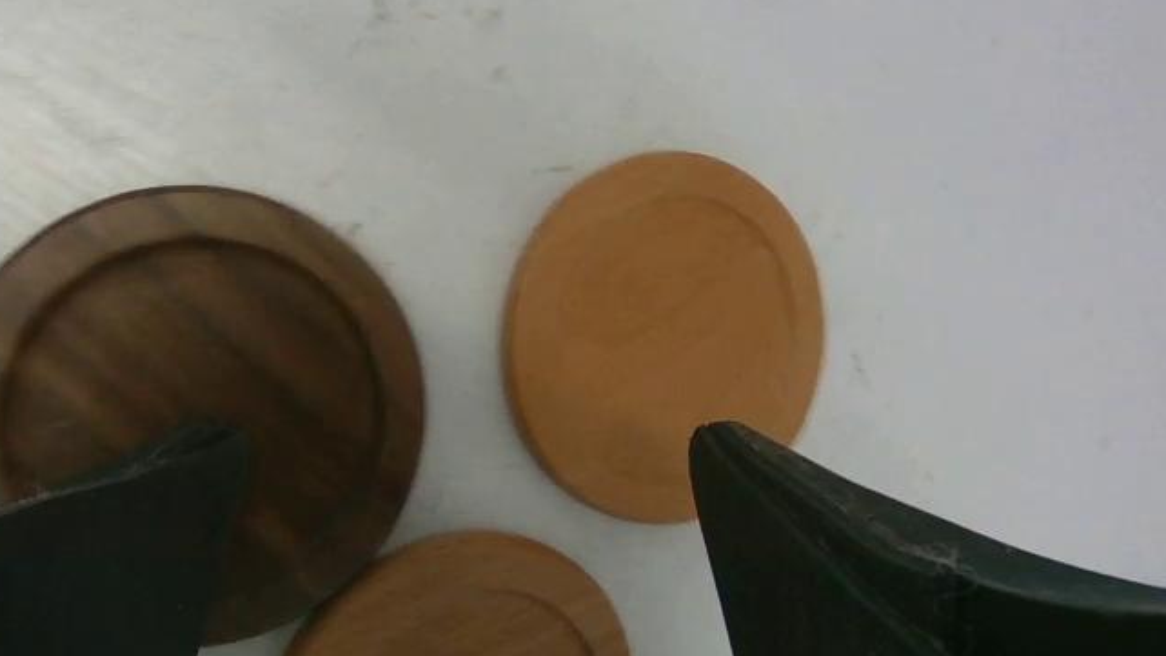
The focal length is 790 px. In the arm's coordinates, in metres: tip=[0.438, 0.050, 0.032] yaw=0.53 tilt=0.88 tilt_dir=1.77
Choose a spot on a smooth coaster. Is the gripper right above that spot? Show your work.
Smooth coaster: at (186, 308)
Spot straight below the gripper: (427, 419)
Error right in the picture ~ -0.048 m
Error up in the picture ~ 0.023 m
Picture right, in the arm's axes = (cos(yaw), sin(yaw)) = (cos(0.53), sin(0.53)) = (0.863, 0.506)
Picture up, in the arm's axes = (-sin(yaw), cos(yaw)) = (-0.506, 0.863)
Move = error right * picture right + error up * picture up = -0.048 * (0.863, 0.506) + 0.023 * (-0.506, 0.863) = (-0.053, -0.004) m
New position = tip + move = (0.438, 0.050) + (-0.053, -0.004) = (0.385, 0.046) m
Length of the move = sqrt((-0.053)**2 + (-0.004)**2) = 0.053 m
Lined up (within 0.02 m)? 0.053 >= 0.02, so no
